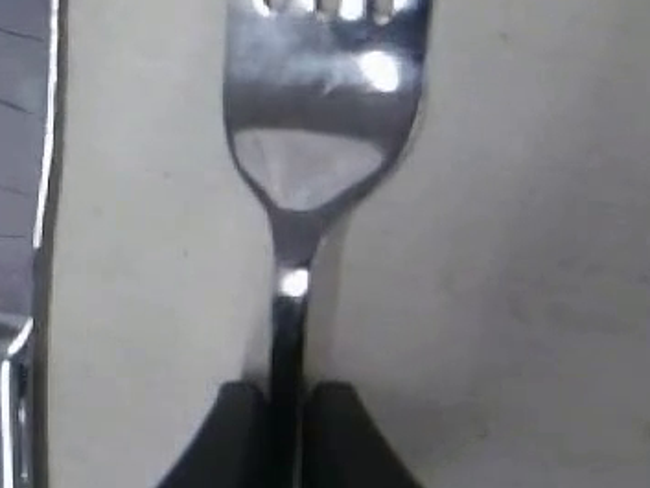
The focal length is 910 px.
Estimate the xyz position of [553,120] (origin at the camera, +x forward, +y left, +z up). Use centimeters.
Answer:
(10.8, -2.7, 1.4)

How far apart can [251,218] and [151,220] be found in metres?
0.014

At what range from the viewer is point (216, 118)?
11.6 centimetres

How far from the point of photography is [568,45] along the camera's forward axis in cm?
10.6

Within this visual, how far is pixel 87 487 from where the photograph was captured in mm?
134

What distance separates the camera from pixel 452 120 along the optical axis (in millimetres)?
111

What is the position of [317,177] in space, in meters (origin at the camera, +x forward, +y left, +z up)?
(0.115, 0.001, 0.008)

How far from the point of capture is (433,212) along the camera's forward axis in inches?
4.48

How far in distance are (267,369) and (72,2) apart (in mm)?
55

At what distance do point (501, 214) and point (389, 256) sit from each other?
0.048ft

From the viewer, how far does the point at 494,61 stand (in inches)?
4.26

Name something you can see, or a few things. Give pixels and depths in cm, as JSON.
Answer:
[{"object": "flat steel table knife", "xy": [2, 94], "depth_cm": 12.1}, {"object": "slim polished steel fork", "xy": [323, 94], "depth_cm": 11.3}]

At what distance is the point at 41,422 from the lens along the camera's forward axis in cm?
13.3

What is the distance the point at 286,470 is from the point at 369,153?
0.040 m

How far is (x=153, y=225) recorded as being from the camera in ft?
0.398
